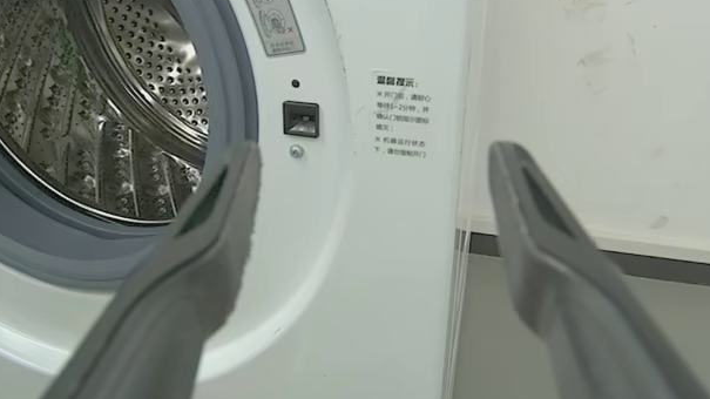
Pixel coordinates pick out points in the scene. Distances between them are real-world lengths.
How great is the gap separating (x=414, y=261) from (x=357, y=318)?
63 mm

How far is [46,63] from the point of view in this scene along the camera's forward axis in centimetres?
74.2

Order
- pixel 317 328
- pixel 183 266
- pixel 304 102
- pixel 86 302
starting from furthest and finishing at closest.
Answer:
pixel 86 302 > pixel 317 328 > pixel 304 102 > pixel 183 266

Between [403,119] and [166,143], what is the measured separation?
0.543 meters

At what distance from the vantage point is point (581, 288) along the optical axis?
80 millimetres

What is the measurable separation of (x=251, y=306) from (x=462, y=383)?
18.04 inches

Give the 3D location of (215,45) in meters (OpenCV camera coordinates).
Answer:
(-0.085, -0.093, 0.342)

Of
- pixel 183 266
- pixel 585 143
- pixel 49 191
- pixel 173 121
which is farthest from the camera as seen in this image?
pixel 585 143

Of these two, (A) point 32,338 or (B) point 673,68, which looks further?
(B) point 673,68

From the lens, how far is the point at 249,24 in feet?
1.087

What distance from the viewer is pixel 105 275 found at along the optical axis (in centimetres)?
46.5

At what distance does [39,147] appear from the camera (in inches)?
27.91

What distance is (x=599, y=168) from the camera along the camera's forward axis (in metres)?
0.924

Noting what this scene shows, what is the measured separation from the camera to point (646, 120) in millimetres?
869

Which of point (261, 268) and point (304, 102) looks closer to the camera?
point (304, 102)

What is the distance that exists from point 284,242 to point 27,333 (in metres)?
0.284

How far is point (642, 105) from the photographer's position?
0.861m

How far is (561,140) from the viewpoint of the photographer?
92.1 centimetres

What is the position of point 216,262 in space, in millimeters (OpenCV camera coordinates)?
(-20, 9, 87)

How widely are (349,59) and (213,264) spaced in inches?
9.29

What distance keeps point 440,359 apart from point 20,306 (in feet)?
1.201

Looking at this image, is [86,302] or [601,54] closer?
[86,302]

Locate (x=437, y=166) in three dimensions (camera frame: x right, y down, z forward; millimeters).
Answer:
(46, -19, 324)
